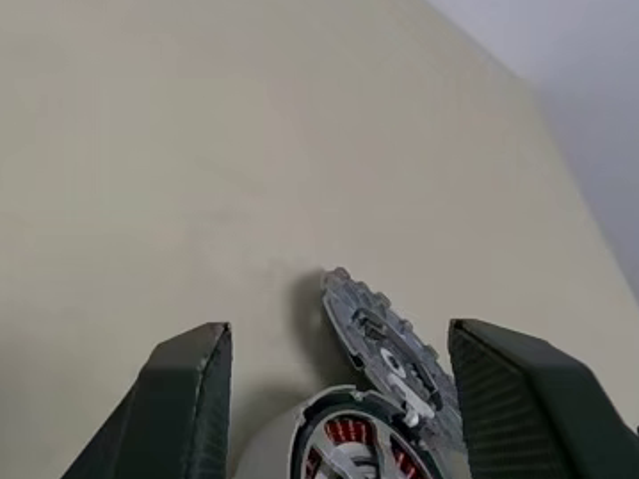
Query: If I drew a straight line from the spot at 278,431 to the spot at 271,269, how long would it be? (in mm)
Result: 91 mm
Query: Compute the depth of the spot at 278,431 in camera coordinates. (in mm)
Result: 198 mm
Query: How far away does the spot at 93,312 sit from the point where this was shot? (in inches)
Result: 7.6 in
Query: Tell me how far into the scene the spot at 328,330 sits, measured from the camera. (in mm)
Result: 281 mm
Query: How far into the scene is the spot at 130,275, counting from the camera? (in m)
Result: 0.215 m
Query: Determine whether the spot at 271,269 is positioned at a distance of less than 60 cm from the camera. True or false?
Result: true
